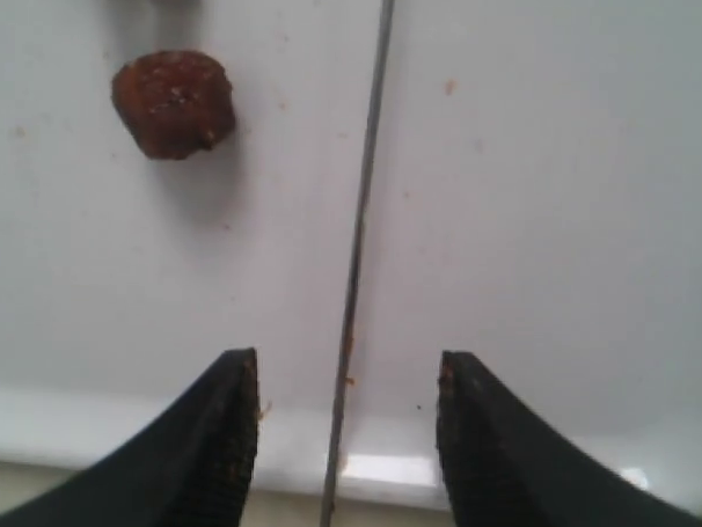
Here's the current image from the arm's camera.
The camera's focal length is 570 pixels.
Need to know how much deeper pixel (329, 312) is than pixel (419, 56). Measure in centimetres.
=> 2 cm
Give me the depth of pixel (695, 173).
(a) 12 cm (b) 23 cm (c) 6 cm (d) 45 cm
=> a
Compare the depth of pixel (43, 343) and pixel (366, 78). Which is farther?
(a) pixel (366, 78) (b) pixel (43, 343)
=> b
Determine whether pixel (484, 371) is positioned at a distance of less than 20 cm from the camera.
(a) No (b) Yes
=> b
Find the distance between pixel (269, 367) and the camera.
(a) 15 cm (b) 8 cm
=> a
